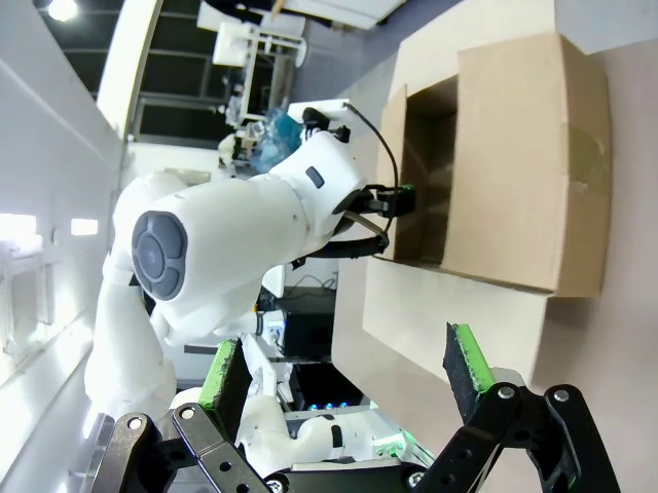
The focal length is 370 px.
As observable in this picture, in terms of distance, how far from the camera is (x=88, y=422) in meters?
3.355

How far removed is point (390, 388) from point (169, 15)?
20.040 ft

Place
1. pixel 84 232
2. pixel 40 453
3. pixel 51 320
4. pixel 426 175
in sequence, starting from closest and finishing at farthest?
1. pixel 426 175
2. pixel 40 453
3. pixel 51 320
4. pixel 84 232

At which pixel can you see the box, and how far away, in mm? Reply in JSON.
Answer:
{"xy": [524, 154], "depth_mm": 308}

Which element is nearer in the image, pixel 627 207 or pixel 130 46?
pixel 627 207

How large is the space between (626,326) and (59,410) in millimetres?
3994

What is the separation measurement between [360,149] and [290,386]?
201.8 centimetres

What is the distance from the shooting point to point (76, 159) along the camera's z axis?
321.8 centimetres

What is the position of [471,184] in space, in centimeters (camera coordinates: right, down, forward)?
(14.7, -7.1, 36.6)

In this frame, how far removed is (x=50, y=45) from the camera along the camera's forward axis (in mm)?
2088

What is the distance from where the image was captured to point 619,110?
29.7cm

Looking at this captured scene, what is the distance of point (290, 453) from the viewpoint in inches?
27.06

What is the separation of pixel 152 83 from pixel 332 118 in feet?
18.378

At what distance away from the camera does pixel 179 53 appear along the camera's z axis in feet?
15.712

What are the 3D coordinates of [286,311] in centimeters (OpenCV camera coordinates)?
(-22.1, 30.2, 191.0)

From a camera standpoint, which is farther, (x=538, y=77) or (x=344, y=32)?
(x=344, y=32)

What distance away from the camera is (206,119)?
5100 mm

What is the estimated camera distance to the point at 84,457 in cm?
301.4
